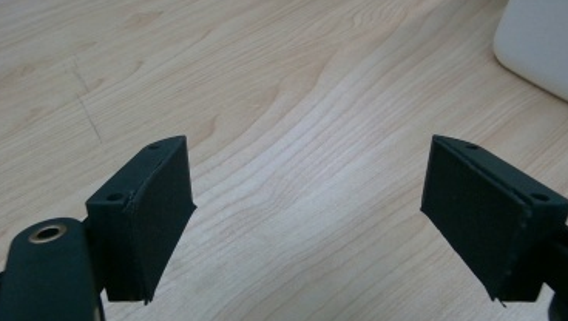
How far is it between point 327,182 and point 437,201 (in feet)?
0.29

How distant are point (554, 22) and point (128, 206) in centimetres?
24.0

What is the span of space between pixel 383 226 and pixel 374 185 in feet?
0.08

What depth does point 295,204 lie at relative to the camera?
0.591ft

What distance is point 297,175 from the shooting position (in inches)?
7.52

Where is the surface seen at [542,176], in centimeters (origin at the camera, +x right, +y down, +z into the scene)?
(13.9, 0.9, 18.0)

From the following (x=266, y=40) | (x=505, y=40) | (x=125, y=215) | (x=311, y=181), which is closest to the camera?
(x=125, y=215)

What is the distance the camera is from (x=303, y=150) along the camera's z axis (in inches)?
7.93

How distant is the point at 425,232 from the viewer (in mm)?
166

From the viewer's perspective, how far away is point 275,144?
0.21 metres

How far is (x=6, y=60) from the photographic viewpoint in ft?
0.93

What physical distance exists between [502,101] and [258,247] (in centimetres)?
17.9

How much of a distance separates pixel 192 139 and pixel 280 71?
8.4 cm

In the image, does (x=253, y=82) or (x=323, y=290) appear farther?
(x=253, y=82)

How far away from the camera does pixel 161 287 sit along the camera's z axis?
6.24 inches

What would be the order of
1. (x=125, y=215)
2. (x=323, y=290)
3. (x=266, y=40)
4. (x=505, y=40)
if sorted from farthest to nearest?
(x=266, y=40), (x=505, y=40), (x=323, y=290), (x=125, y=215)

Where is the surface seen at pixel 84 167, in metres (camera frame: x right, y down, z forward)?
(-0.124, 0.004, 0.205)

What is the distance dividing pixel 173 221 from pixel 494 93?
0.22 meters

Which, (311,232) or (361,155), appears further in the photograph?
(361,155)

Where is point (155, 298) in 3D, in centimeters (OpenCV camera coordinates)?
(-6.0, 6.4, 15.6)

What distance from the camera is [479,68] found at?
23.4cm

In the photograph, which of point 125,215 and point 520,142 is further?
point 520,142

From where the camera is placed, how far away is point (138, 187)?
0.245 ft
